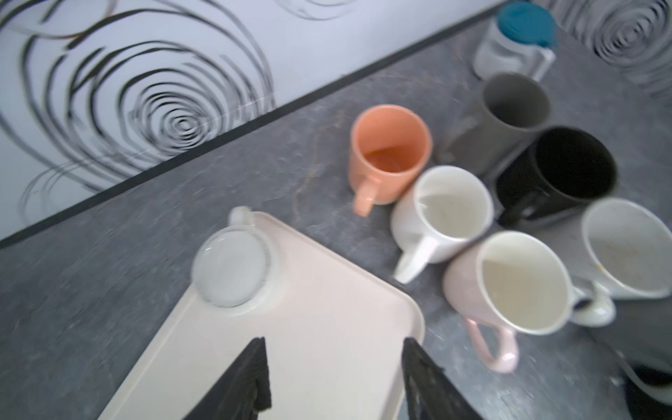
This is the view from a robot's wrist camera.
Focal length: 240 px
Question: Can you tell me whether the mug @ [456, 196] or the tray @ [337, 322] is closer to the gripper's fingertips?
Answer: tray

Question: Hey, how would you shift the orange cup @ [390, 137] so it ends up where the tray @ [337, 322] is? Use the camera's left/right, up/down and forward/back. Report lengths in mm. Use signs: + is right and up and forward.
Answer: [-72, -218, -29]

